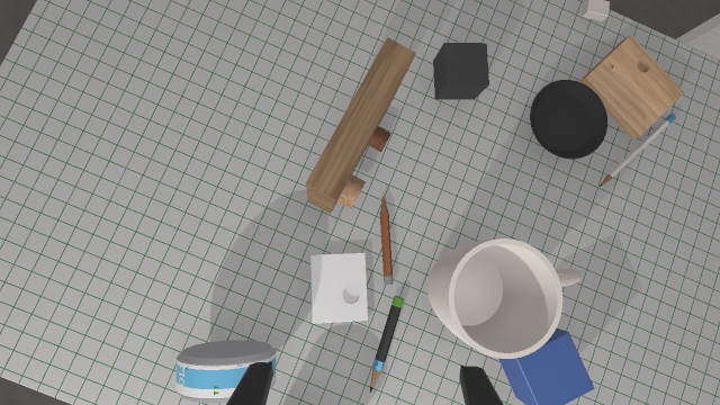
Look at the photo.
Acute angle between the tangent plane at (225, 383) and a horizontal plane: 9°
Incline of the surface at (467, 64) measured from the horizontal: 0°
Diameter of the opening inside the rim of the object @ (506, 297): 89 millimetres
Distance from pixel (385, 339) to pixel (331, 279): 80 millimetres
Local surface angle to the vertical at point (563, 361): 90°
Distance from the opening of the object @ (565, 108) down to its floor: 12 millimetres
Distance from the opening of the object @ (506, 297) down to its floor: 96 millimetres
